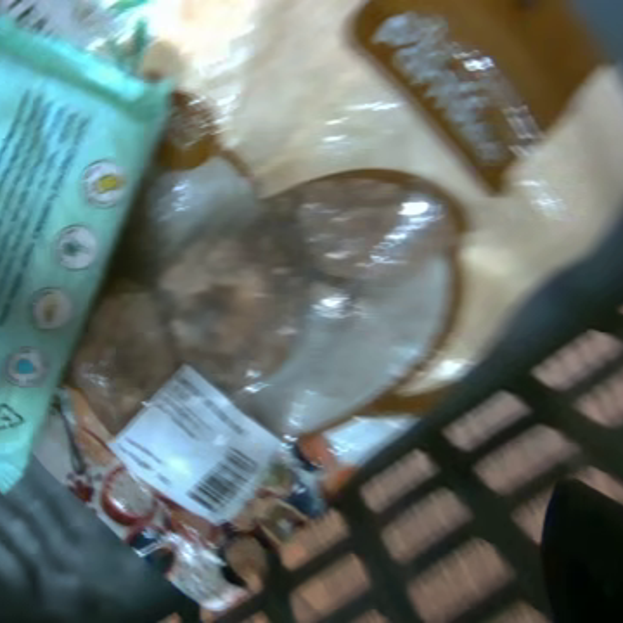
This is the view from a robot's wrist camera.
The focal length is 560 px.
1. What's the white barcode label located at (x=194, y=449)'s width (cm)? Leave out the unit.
4.6
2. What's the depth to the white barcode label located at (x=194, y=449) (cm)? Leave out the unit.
18.2
